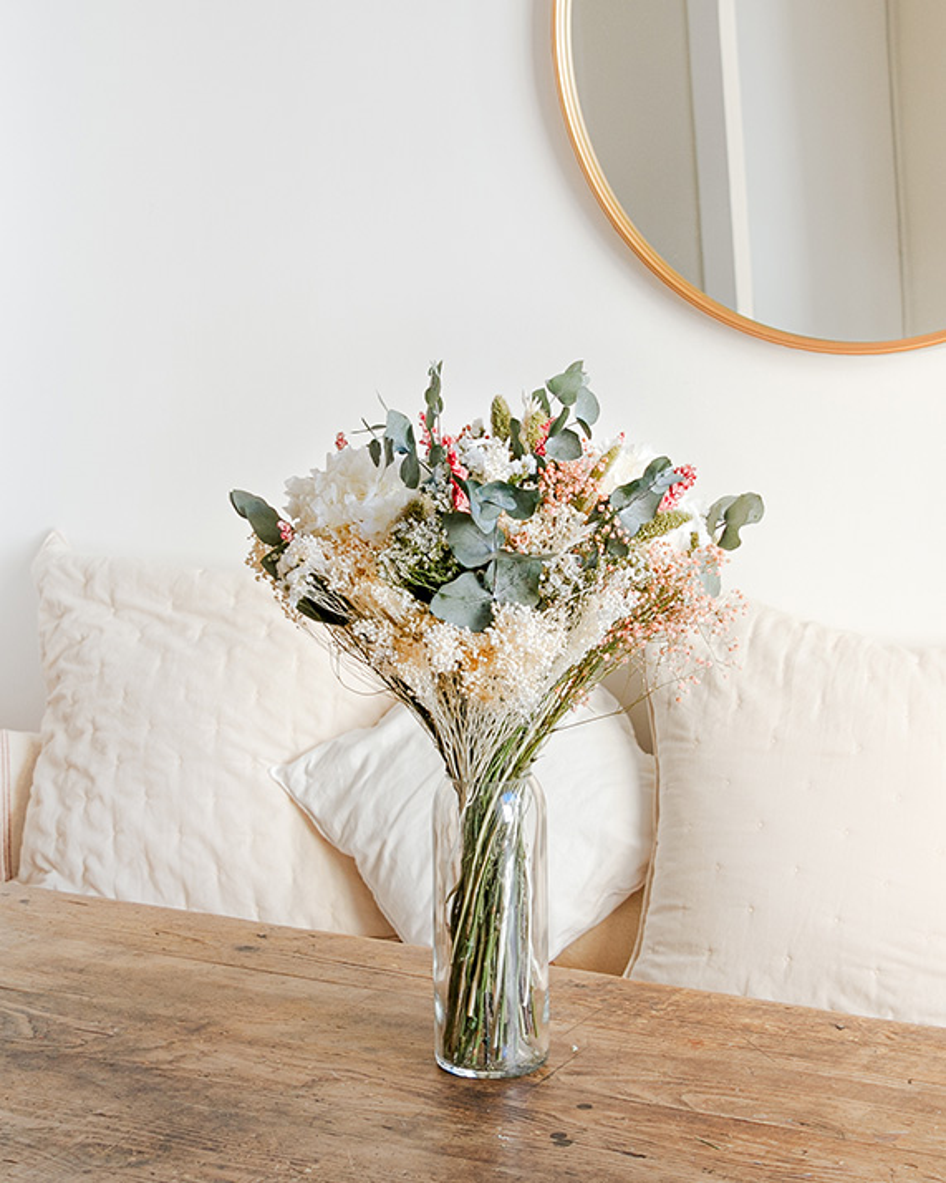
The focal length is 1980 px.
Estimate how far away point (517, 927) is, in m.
1.319
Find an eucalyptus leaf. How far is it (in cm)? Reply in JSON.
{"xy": [643, 494], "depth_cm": 125.6}
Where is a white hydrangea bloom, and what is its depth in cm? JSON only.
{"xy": [348, 496], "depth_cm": 126.3}
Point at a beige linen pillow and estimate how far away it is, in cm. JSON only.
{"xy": [183, 744], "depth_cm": 215.5}
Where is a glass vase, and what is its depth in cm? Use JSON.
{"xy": [491, 928], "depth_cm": 131.3}
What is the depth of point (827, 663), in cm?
188.5
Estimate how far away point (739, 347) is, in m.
2.072
